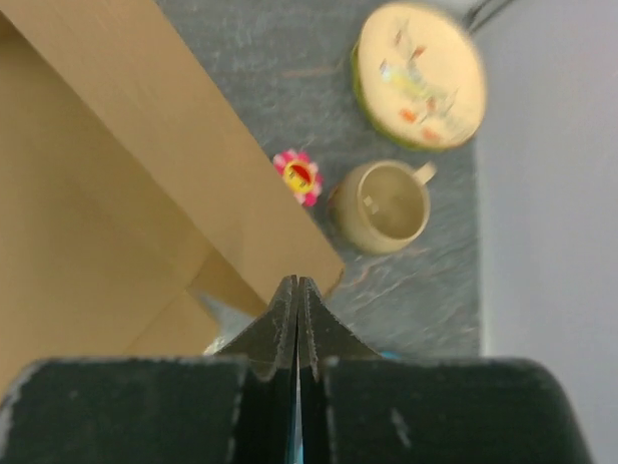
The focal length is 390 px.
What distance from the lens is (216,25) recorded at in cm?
45.4

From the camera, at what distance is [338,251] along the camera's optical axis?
1.533 ft

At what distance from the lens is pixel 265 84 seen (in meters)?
0.47

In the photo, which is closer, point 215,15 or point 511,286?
point 215,15

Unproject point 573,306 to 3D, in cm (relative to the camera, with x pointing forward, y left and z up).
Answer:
(44.9, -30.4, -8.5)

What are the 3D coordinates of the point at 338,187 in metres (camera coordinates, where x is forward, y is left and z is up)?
(0.419, -0.031, 0.047)

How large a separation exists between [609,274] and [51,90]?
0.57 metres

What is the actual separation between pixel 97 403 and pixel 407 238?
0.39 metres

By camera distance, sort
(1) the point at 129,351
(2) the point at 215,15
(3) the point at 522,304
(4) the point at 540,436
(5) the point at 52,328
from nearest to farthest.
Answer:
(4) the point at 540,436 → (5) the point at 52,328 → (1) the point at 129,351 → (2) the point at 215,15 → (3) the point at 522,304

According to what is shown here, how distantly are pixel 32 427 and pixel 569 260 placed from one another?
0.54m

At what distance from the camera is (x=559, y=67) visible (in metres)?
0.50

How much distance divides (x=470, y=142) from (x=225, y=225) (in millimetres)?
473

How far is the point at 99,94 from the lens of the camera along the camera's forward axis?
17.3 cm

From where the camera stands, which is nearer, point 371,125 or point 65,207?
point 65,207

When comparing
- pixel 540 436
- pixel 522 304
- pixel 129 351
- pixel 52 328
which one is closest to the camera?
pixel 540 436

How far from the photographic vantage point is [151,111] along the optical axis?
0.19 metres

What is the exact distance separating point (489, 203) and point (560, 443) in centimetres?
58.4

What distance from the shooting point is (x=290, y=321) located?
0.10 metres

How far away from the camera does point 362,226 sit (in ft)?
1.27

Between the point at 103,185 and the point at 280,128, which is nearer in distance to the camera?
the point at 103,185

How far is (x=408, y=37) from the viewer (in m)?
0.53

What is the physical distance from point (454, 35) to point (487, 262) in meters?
0.32

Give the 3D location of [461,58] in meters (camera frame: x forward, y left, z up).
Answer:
(0.543, -0.212, 0.241)
